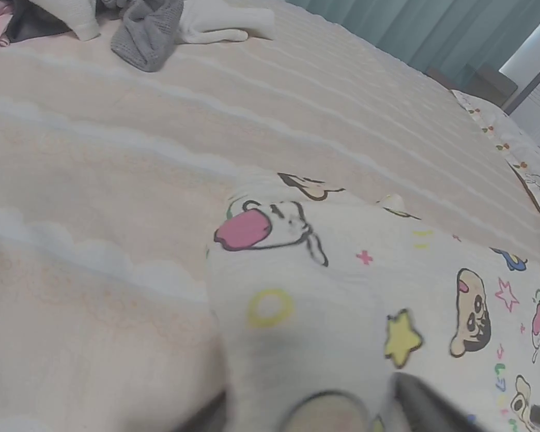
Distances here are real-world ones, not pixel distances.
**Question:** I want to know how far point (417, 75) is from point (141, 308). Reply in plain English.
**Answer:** Estimated: 111 cm.

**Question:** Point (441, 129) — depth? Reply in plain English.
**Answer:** Close to 45 cm.

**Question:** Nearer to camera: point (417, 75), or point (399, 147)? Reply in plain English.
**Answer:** The closer one is point (399, 147).

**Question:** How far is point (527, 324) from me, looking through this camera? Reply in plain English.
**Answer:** 13 cm from the camera.

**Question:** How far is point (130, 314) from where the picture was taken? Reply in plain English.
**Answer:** I'd estimate 10 cm.

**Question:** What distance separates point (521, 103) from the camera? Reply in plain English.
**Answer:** 90 cm.

